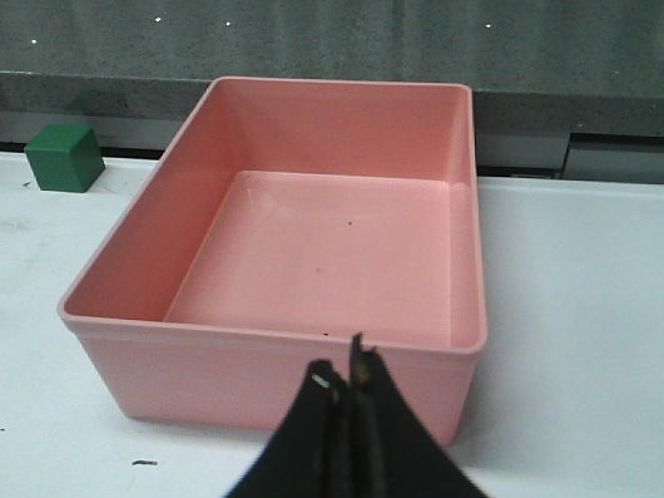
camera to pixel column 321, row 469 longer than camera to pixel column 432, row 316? No.
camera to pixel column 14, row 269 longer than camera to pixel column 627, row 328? Yes.
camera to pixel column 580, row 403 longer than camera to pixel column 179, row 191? No.
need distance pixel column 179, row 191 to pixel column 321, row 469 Roughly 0.443 m.
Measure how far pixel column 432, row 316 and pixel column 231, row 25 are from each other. Roughly 0.425 m.
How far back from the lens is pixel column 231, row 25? Roughly 0.698 m.
